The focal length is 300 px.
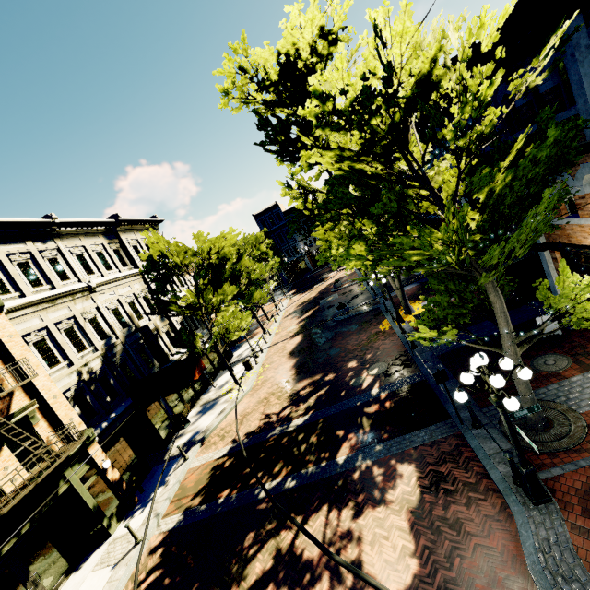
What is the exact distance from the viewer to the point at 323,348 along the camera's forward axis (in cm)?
1997

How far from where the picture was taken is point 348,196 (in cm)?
597

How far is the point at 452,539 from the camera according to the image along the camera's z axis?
659cm

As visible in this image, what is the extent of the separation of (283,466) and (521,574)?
296 inches

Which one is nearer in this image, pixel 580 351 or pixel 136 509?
pixel 580 351

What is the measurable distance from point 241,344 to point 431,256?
25.9m

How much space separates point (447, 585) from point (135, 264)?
2288cm

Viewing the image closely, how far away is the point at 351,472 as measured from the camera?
9523 millimetres

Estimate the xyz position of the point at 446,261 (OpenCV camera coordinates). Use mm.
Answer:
(3195, -709, 6215)

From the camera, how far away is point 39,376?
476 inches

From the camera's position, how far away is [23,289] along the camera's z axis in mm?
13633

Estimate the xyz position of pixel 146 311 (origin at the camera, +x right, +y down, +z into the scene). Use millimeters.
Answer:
(-10393, 1126, 20594)

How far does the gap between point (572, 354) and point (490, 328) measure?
334 cm

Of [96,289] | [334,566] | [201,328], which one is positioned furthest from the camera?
[201,328]

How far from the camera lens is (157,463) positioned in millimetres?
15992

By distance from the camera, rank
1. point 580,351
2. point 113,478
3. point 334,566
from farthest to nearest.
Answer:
1. point 113,478
2. point 580,351
3. point 334,566

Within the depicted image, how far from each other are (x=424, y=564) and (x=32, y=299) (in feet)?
57.4

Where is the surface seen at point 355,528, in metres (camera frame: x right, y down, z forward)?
(1.60, 6.20, 7.82)

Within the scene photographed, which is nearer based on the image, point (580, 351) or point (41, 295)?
point (580, 351)

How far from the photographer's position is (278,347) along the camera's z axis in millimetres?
24641

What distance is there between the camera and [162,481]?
1407cm

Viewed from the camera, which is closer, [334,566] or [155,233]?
[334,566]

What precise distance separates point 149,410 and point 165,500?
229 inches
